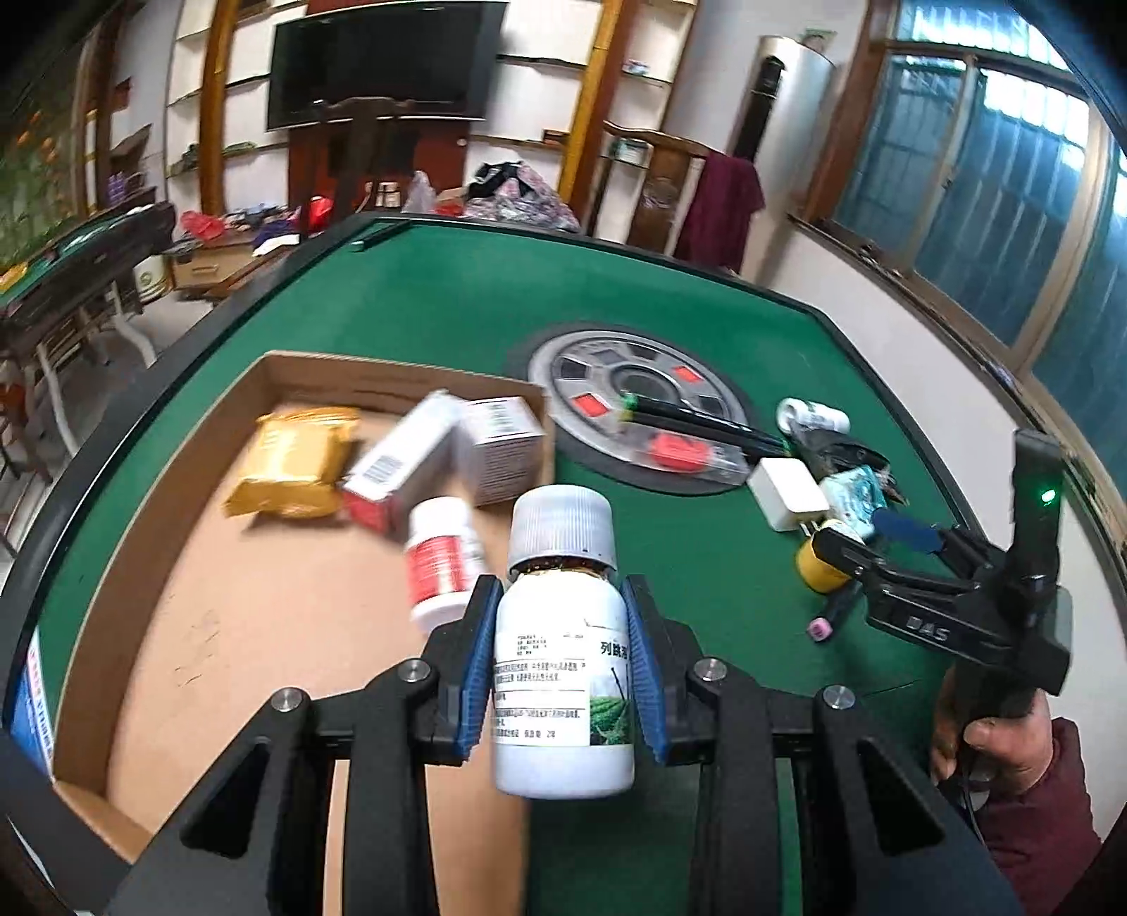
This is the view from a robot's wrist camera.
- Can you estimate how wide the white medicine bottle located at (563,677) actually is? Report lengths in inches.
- roughly 1.3 in
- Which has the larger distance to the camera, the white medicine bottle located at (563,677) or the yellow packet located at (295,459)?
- I think the yellow packet.
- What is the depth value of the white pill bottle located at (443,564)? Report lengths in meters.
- It's about 0.171 m away.
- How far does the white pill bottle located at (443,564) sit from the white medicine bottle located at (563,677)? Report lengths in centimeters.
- About 9.6 cm.
